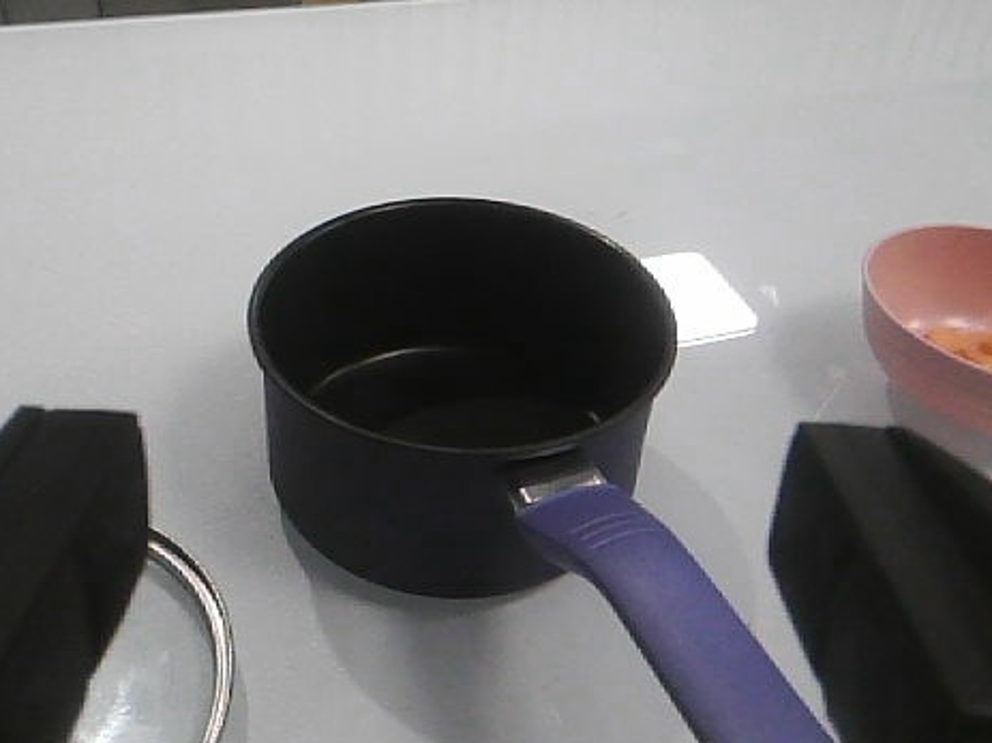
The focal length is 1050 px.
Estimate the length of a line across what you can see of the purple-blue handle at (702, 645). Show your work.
Real size ≈ 2.8 cm
Edge pixels: (660, 680), (737, 618)
Apparent size = √((737 - 660)² + (680 - 618)²) = 99 px
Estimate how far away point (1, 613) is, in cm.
7.6
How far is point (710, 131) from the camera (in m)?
0.765
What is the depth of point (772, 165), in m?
0.722
